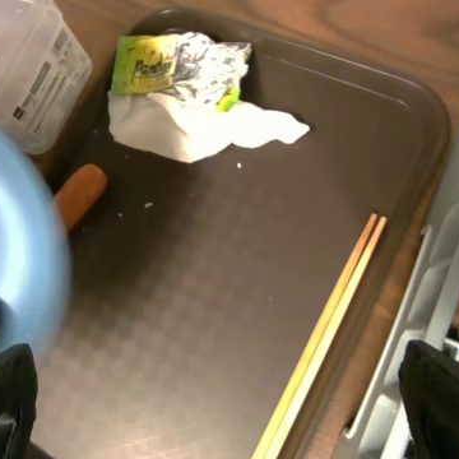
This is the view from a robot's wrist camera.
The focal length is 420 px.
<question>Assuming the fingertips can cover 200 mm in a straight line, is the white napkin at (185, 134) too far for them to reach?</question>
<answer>yes</answer>
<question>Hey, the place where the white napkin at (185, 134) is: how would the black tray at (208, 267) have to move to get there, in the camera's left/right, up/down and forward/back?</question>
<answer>left: 20 mm / up: 111 mm / forward: 17 mm</answer>
